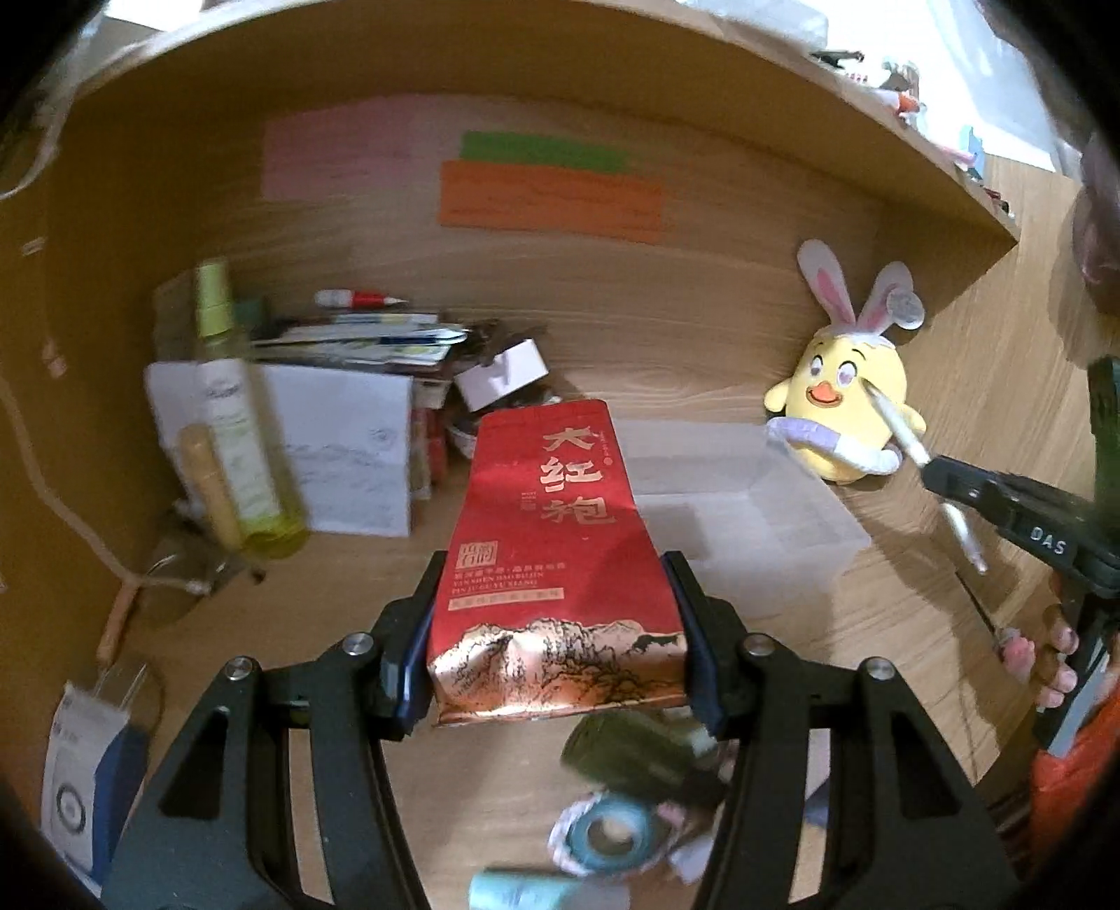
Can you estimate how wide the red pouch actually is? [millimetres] About 51 mm
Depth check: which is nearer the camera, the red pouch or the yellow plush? The red pouch
